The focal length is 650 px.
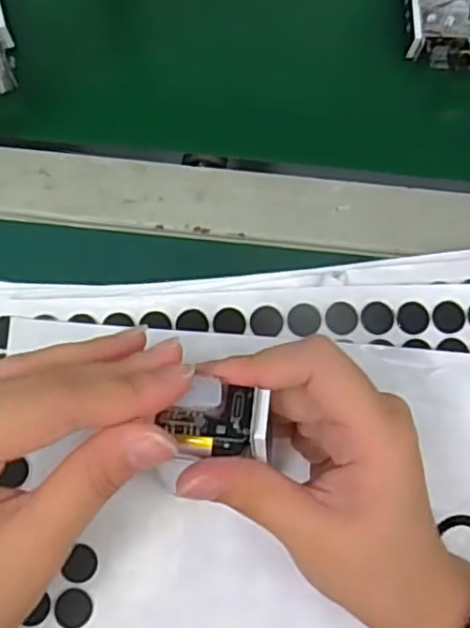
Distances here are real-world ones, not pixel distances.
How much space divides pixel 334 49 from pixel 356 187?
1.724ft

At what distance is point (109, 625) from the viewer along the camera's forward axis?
0.863 ft

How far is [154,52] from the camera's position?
2.654 ft

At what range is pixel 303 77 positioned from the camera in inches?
32.47

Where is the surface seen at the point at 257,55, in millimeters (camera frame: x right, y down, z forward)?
(27, -322, 814)

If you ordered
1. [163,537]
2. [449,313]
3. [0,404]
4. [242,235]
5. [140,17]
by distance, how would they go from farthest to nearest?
[140,17]
[242,235]
[449,313]
[163,537]
[0,404]

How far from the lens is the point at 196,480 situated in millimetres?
202

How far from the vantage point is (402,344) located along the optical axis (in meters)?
0.30

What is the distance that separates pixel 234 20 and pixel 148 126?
167mm

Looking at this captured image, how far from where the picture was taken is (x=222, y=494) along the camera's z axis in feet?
0.67

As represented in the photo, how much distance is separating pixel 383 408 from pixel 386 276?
112mm

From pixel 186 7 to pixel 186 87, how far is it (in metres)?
0.09

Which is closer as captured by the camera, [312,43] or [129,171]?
[129,171]

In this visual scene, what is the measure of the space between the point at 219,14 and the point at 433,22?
47.7 cm

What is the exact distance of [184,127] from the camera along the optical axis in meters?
0.85

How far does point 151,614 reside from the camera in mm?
265

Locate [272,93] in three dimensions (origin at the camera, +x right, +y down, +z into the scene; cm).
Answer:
(4.8, -28.3, 83.8)

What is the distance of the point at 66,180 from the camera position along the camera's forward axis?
341 millimetres

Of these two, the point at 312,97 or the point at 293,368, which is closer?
the point at 293,368

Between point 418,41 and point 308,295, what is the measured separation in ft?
0.56

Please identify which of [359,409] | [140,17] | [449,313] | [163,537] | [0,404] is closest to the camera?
[0,404]

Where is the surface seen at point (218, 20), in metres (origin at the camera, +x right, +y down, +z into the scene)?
(-0.020, -0.356, 0.791)

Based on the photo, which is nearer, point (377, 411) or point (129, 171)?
point (377, 411)
